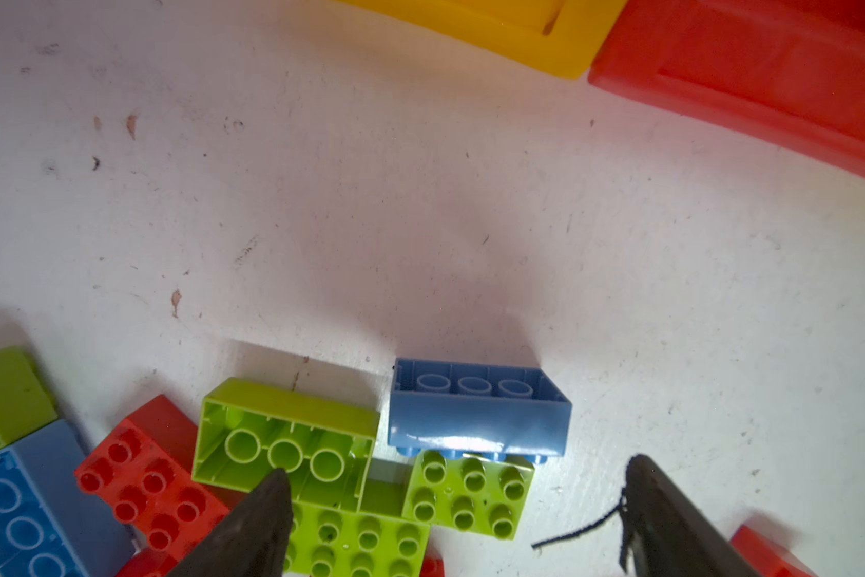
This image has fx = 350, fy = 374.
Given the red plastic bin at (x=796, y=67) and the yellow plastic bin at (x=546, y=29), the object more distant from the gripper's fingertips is the red plastic bin.
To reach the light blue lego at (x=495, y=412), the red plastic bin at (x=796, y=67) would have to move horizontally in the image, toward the left.
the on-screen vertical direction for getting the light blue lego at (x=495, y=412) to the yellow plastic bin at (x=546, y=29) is up
